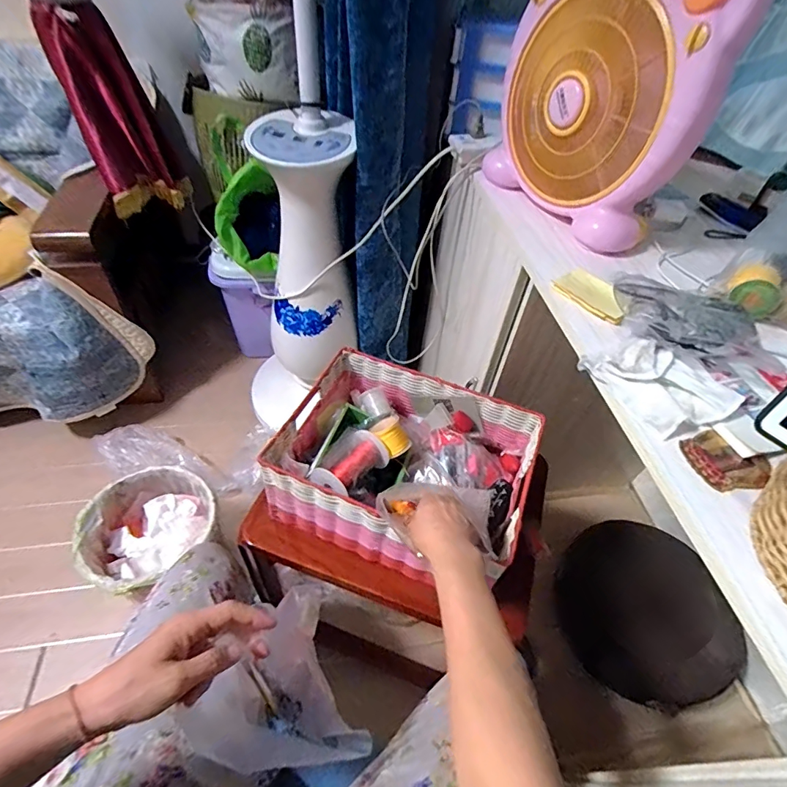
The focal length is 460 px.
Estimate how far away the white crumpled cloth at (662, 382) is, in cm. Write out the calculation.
Edge pixels: (578, 363), (745, 398)
Physical span ≈ 18.3 cm
Span in the image = √((745 − 578)² + (398 − 363)²) = 171 px
Distance = focal length × physical span ÷ span in the image = 460 × 18.3 ÷ 171 = 49.2 cm
